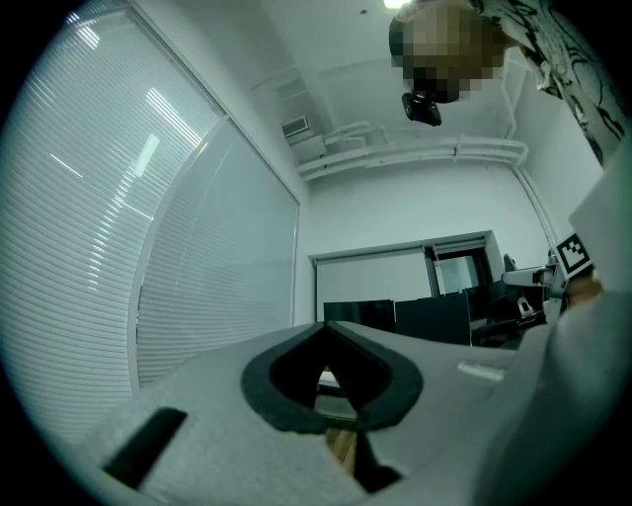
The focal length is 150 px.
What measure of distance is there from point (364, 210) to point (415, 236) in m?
0.650

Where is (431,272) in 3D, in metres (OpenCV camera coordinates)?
(1.199, 0.228, 1.380)

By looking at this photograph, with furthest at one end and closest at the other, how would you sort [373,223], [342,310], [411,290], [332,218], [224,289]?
[332,218], [373,223], [411,290], [342,310], [224,289]

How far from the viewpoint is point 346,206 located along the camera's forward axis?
182.8cm

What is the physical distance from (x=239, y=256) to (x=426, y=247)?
5.936 feet

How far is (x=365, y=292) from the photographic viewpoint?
153.2 centimetres

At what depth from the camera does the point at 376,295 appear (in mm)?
1482

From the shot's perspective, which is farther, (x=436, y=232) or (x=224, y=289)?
(x=436, y=232)

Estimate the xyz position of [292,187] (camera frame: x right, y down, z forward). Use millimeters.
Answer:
(-305, -733, 1619)

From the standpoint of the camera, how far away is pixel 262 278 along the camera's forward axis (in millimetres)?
1040

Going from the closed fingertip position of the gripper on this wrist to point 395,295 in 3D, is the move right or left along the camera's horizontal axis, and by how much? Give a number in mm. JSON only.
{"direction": "right", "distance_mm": 777}

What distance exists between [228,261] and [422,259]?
1.752 m

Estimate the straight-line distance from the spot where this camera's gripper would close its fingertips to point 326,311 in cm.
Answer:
128.7

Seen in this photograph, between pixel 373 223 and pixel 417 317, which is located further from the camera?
pixel 373 223

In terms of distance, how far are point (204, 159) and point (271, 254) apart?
80.3 centimetres

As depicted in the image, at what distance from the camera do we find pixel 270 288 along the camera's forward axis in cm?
110.5

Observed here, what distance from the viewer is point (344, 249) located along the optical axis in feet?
5.345

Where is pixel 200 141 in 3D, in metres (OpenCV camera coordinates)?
(-0.672, -0.622, 0.600)

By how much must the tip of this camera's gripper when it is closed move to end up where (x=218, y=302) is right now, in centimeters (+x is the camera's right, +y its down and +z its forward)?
(-54.6, 22.4, 57.7)

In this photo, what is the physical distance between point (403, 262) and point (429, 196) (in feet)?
2.827

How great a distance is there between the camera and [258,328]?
916 millimetres

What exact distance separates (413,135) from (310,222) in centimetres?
202.4

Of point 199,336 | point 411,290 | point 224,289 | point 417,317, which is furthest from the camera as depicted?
point 411,290

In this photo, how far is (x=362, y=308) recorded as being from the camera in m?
1.186

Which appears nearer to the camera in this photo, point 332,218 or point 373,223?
point 373,223

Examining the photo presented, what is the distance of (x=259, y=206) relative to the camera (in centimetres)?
109.6

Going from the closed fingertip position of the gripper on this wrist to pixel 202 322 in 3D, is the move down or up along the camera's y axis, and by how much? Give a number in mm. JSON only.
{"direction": "down", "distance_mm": 295}
